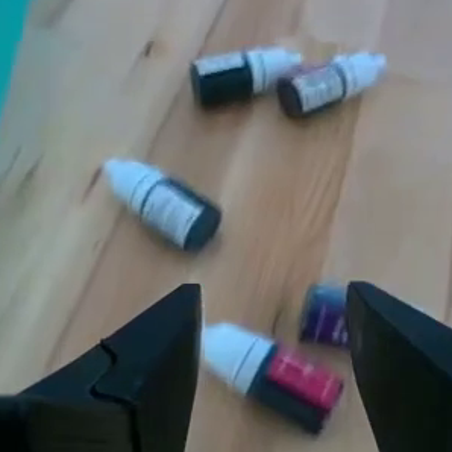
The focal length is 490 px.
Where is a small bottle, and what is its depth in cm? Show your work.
Pixel: (270, 375)
Edge pixels: (253, 396), (281, 347)
Size in pixels = √((281 − 253)² + (396 − 347)²) = 56 px
Real size ≈ 1.6 cm
Distance = focal length × real size ÷ size in pixels = 490 × 1.6 ÷ 56 = 14.0 cm
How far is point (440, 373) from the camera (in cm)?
6.8
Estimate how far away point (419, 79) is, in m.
0.221
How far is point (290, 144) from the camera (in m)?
0.203
